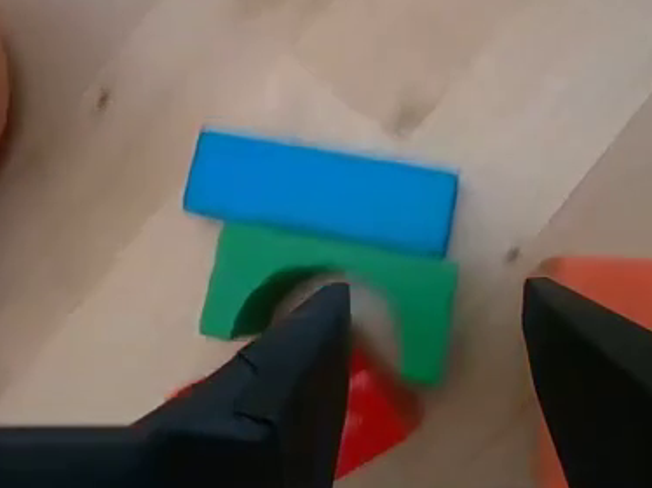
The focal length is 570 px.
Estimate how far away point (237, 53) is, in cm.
17.7
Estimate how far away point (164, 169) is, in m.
0.174
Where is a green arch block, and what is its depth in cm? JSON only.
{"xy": [265, 260], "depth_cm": 14.1}
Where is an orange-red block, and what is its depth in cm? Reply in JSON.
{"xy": [638, 286], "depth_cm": 12.6}
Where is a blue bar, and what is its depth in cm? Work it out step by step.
Location: (359, 199)
Endpoints: (191, 170), (452, 216)
Apparent size = √((452 − 191)² + (216 − 170)²) = 265 px
True size ≈ 7.3 cm
Depth = focal length × true size / apparent size = 570 × 7.3 / 265 = 15.7 cm
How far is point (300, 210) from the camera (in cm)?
15.3
